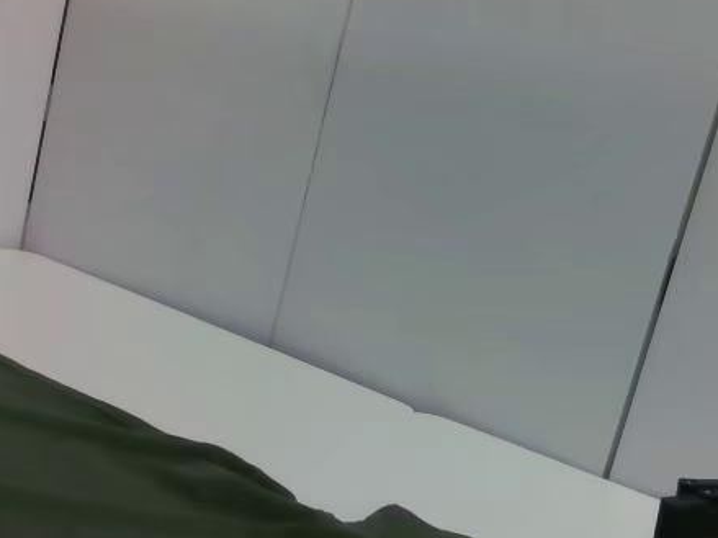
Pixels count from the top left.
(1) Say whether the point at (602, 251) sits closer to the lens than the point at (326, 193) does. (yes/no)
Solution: yes
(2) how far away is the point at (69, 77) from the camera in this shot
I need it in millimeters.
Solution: 1195
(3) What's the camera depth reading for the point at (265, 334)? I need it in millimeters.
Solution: 1056
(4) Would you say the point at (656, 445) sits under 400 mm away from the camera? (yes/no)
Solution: no
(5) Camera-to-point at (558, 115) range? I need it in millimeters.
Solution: 896
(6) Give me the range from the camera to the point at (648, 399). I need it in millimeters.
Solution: 849
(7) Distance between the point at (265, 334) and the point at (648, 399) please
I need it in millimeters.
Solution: 405
